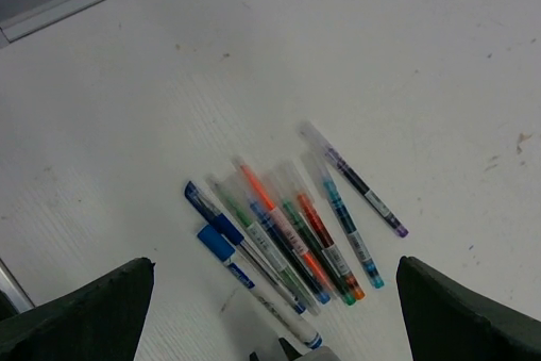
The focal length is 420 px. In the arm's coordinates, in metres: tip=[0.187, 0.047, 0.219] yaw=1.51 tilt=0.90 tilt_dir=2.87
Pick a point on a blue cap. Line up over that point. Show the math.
Blue cap: pixel (212, 239)
Going straight down, the gripper lands at: (225, 238)
Gap right in the picture ≈ -0.012 m
Gap up in the picture ≈ -0.001 m
Picture right, in the arm's axes = (cos(yaw), sin(yaw)) = (cos(1.51), sin(1.51)) = (0.061, 0.998)
Picture up, in the arm's axes = (-sin(yaw), cos(yaw)) = (-0.998, 0.061)
Move = gap right × picture right + gap up × picture up = -0.012 × (0.061, 0.998) + (-0.001) × (-0.998, 0.061) = (0.000, -0.012) m
New position = tip + move = (0.187, 0.047) + (0.000, -0.012) = (0.187, 0.035) m
Distance to move = √(0.000² + (-0.012)²) = 0.012 m
Lined up already (within 0.02 m)? 0.012 < 0.02, so yes
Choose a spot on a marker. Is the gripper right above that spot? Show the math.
Marker: pixel (313, 135)
Going straight down, the gripper lands at: (225, 238)
Gap right in the picture ≈ 0.078 m
Gap up in the picture ≈ 0.091 m
Picture right, in the arm's axes = (cos(yaw), sin(yaw)) = (cos(1.51), sin(1.51)) = (0.061, 0.998)
Picture up, in the arm's axes = (-sin(yaw), cos(yaw)) = (-0.998, 0.061)
Move = gap right × picture right + gap up × picture up = 0.078 × (0.061, 0.998) + 0.091 × (-0.998, 0.061) = (-0.086, 0.083) m
New position = tip + move = (0.187, 0.047) + (-0.086, 0.083) = (0.101, 0.130) m
Distance to move = √((-0.086)² + 0.083²) = 0.120 m
Lined up (within 0.02 m)? 0.120 ≥ 0.02, so no
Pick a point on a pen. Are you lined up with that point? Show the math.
Pen: pixel (195, 196)
Going straight down, the gripper lands at: (225, 238)
Gap right in the picture ≈ -0.025 m
Gap up in the picture ≈ 0.034 m
Picture right, in the arm's axes = (cos(yaw), sin(yaw)) = (cos(1.51), sin(1.51)) = (0.061, 0.998)
Picture up, in the arm's axes = (-sin(yaw), cos(yaw)) = (-0.998, 0.061)
Move = gap right × picture right + gap up × picture up = -0.025 × (0.061, 0.998) + 0.034 × (-0.998, 0.061) = (-0.035, -0.023) m
New position = tip + move = (0.187, 0.047) + (-0.035, -0.023) = (0.152, 0.024) m
Distance to move = √((-0.035)² + (-0.023)²) = 0.042 m
Lined up (within 0.02 m)? 0.042 ≥ 0.02, so no
